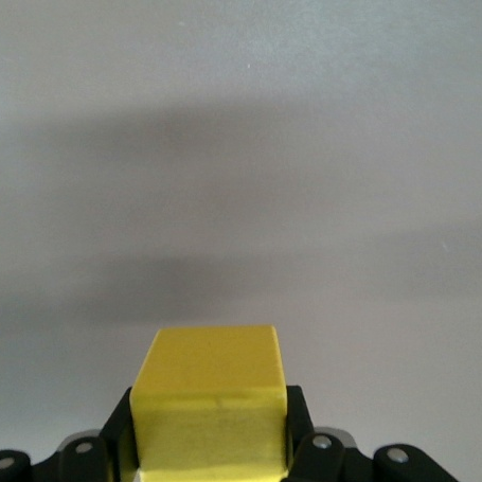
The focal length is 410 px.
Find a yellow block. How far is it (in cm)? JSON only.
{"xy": [210, 409], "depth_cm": 12.2}
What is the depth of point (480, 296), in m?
0.292
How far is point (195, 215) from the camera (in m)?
0.278
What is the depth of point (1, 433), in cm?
36.5
